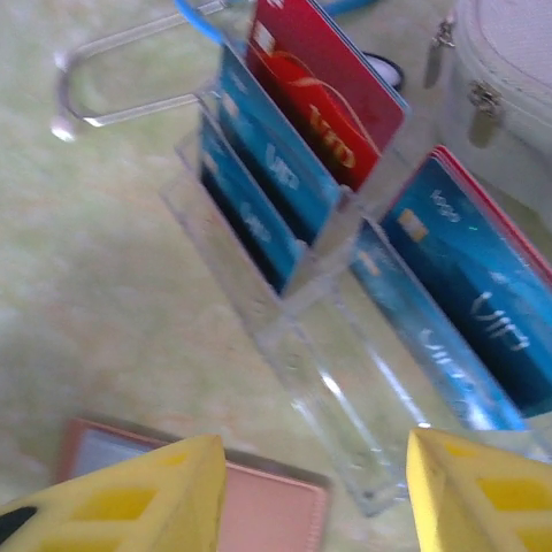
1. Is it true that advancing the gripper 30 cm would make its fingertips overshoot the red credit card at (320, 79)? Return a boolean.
true
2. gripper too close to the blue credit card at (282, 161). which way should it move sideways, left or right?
right
